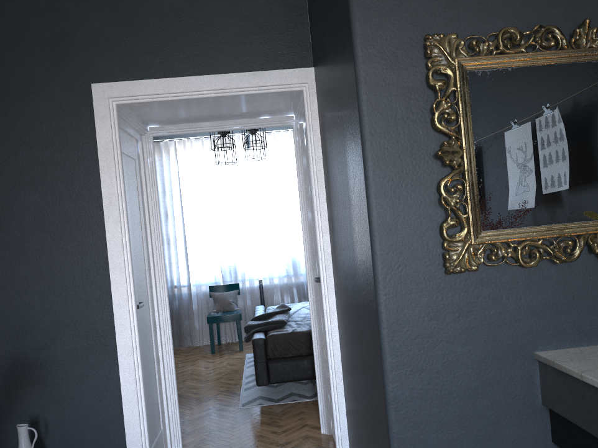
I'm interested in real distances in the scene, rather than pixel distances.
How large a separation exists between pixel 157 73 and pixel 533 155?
192 centimetres

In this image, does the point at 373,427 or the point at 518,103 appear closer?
the point at 518,103

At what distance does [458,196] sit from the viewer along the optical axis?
176 cm

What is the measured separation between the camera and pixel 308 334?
4.74 meters

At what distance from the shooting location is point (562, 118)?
5.91 feet

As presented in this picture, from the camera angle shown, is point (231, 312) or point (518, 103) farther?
point (231, 312)

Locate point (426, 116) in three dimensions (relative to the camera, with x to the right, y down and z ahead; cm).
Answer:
(41, -35, 179)

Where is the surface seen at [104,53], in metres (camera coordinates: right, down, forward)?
(-1.00, -0.88, 2.85)

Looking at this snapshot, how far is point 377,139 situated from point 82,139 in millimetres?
1729

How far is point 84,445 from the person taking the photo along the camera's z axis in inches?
111

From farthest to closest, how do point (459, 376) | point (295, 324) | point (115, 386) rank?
point (295, 324) > point (115, 386) > point (459, 376)

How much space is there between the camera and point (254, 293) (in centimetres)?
738

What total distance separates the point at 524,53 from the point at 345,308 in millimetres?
1292

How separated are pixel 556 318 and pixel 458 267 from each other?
38 cm

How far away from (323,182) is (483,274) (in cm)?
124

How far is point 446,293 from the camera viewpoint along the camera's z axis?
5.87 ft

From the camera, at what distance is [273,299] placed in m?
7.38

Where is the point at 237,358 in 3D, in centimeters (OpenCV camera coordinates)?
(-71, 157, 637)

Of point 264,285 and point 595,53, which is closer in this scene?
point 595,53

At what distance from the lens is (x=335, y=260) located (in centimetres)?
273

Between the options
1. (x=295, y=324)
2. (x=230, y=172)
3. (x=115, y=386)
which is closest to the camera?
(x=115, y=386)

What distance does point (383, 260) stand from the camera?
178 centimetres

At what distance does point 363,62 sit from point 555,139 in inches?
26.4
